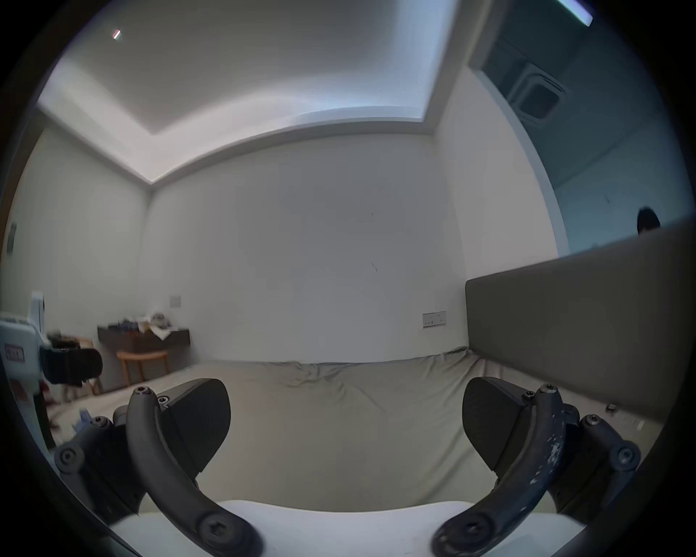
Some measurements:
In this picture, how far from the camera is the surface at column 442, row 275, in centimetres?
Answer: Estimated at 136.6 cm.
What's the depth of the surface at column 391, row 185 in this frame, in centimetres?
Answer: About 146.3 cm from the camera.
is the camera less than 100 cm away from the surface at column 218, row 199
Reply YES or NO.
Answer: NO.
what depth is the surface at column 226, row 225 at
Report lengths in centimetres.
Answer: That's 151.4 cm.
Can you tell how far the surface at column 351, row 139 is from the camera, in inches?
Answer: The camera is 60.1 in from the surface at column 351, row 139.
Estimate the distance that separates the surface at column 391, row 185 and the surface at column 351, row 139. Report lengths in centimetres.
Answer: About 58.3 cm apart.
